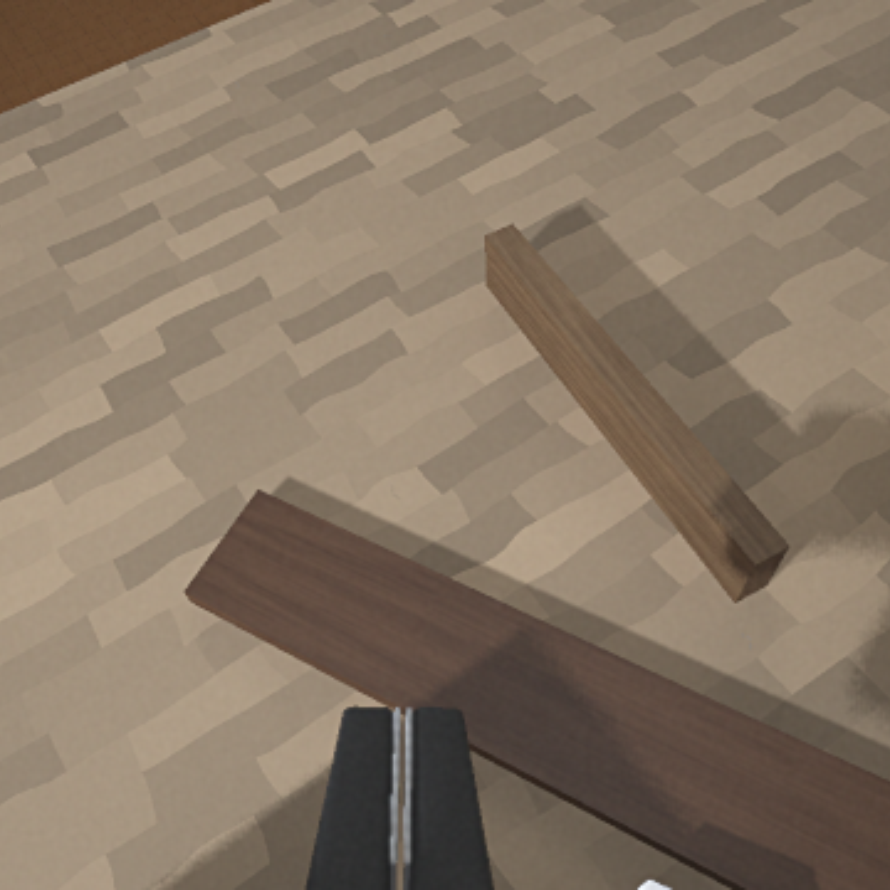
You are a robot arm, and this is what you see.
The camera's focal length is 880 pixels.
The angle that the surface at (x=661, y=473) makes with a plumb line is 1 degree.
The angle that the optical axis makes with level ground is 56 degrees.
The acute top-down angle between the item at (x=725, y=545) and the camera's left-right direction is 62 degrees.
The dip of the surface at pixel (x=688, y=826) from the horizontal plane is 0 degrees.
